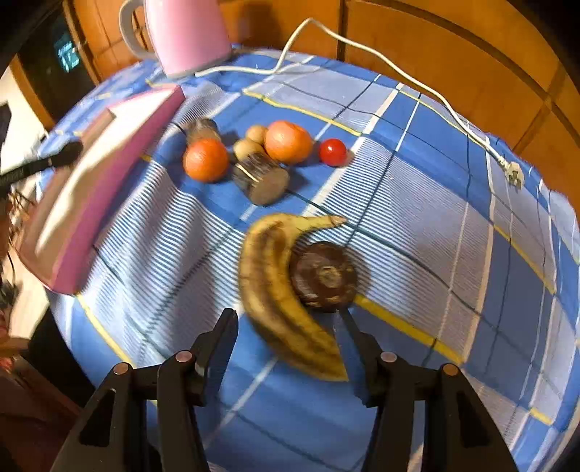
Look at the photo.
More than 30cm between the camera and point [234, 336]? Answer yes or no.

No

More than 10cm between the camera and point [407, 87]? Answer yes or no.

Yes

More than 20cm between the camera and point [125, 126]? Answer yes or no.

Yes

More than 20cm between the camera and point [348, 395]? Answer yes or no.

No

More than 8.8cm between the camera and point [188, 296]? Answer yes or no.

Yes

